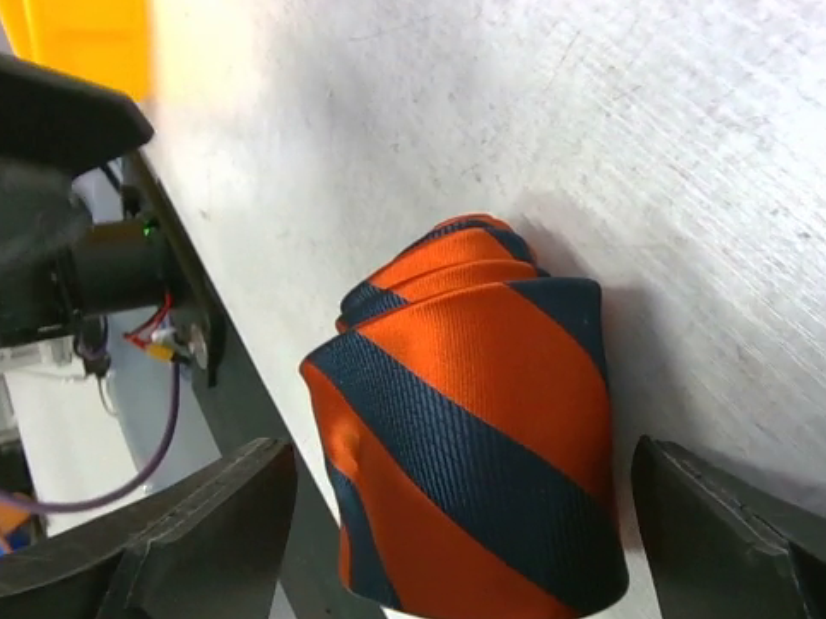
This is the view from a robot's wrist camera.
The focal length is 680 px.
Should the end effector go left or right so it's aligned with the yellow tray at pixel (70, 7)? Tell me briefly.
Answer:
Left, as far as I can tell.
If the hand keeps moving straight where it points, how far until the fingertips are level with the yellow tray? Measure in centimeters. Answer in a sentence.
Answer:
That'd be 31.1 centimeters.
